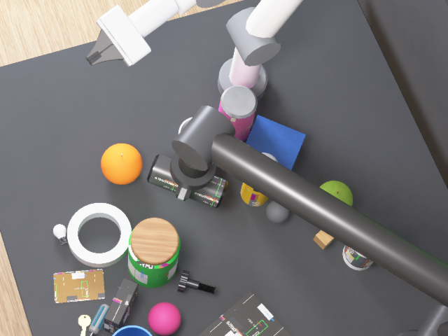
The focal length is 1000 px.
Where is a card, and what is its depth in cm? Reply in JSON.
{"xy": [79, 285], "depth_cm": 173.6}
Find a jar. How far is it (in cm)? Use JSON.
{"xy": [153, 253], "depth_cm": 162.4}
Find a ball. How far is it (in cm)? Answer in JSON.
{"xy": [276, 213], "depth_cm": 178.1}
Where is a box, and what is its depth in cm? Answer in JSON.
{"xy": [121, 306], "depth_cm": 164.0}
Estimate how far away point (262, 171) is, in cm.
147.6
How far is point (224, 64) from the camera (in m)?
1.90
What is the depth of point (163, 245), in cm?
163.1
